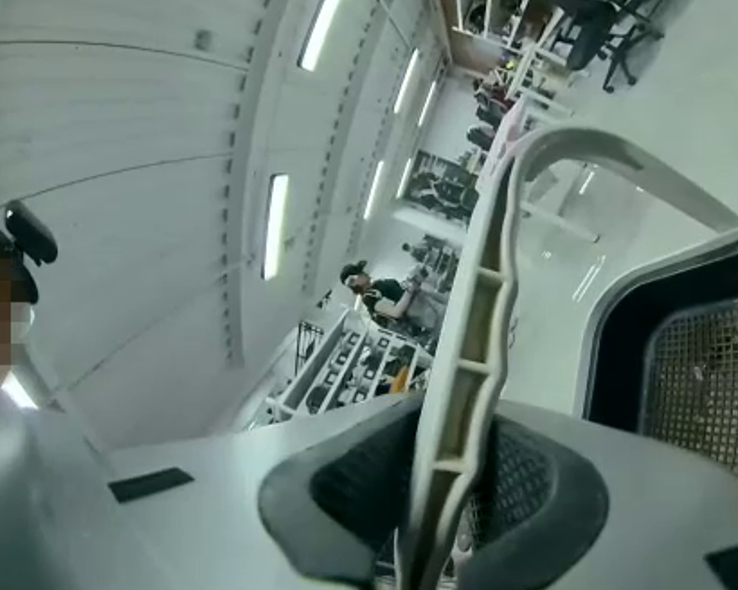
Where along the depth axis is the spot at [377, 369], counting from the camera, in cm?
Roughly 350.9 cm.
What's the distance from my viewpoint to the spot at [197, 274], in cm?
Roughly 244.6 cm.
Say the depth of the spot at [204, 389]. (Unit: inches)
Roughly 124.0 in.
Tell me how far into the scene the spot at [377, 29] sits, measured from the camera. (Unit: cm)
Roughly 266.1 cm.
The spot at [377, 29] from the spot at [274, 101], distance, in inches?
Roughly 83.2 in.
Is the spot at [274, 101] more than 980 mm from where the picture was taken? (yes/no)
Yes.
